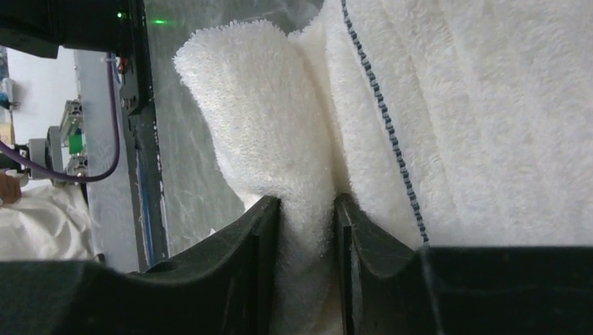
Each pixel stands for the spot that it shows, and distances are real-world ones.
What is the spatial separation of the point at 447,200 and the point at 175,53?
29.5cm

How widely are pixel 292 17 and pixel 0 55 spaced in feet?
9.344

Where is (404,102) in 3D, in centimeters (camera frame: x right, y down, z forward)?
(3.3, -1.9, 10.5)

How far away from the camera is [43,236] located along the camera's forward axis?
1.011m

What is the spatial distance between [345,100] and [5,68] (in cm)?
289.7

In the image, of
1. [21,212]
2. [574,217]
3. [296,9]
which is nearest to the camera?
[574,217]

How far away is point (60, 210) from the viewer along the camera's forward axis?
106.2 centimetres

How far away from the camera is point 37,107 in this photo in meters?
2.338

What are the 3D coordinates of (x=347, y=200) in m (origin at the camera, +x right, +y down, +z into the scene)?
(0.018, 0.012, 0.126)

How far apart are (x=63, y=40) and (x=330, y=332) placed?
0.395 m

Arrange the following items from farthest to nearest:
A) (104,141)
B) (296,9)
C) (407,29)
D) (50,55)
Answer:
(104,141), (50,55), (296,9), (407,29)

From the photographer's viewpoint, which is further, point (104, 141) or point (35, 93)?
point (35, 93)

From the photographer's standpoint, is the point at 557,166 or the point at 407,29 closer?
the point at 557,166

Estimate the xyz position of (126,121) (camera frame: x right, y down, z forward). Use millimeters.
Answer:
(-214, -59, 467)

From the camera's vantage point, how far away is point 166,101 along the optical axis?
357mm

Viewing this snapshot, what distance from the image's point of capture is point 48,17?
35.8cm

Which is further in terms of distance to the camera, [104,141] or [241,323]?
[104,141]

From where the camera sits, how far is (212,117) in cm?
13.1

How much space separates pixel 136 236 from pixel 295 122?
0.408 metres

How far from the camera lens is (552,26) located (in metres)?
0.073

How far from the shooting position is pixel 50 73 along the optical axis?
2338mm

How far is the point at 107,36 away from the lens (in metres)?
0.394

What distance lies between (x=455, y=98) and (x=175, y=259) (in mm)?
81
